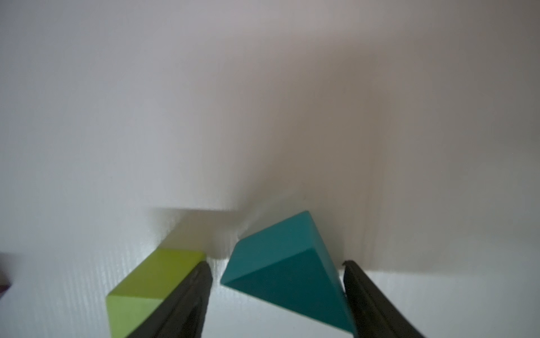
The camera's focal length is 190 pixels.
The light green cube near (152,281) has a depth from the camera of 9cm.
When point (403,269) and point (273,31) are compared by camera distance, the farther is point (403,269).
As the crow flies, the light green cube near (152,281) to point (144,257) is 3cm.
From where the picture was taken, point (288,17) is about 8cm away.
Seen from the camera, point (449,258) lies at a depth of 10cm.
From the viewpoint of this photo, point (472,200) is 10cm away.
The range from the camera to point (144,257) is 11cm.
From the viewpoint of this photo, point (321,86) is 9cm away.
